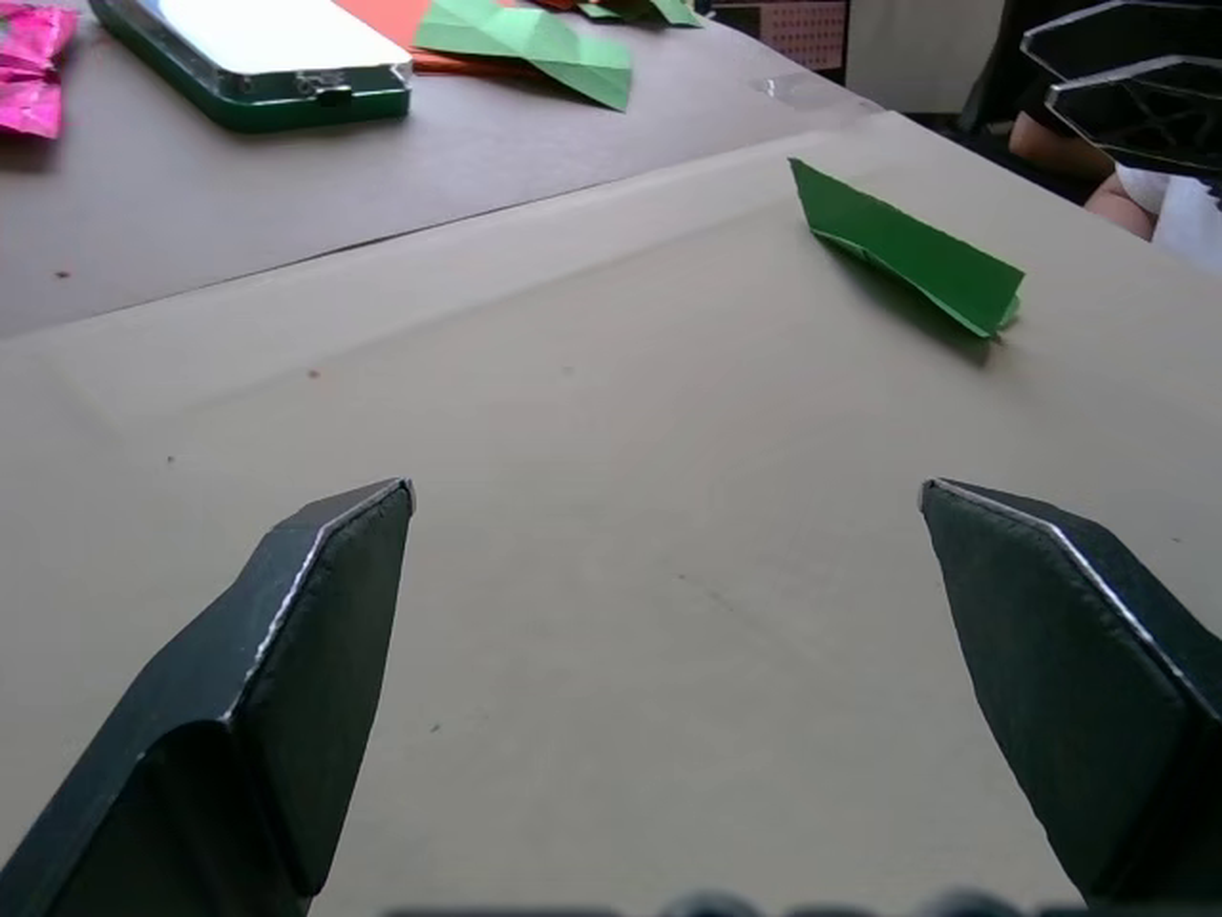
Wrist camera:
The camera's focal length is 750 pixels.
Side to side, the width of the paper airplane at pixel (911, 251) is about 30 mm.
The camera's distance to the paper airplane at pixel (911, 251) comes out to 374 mm.
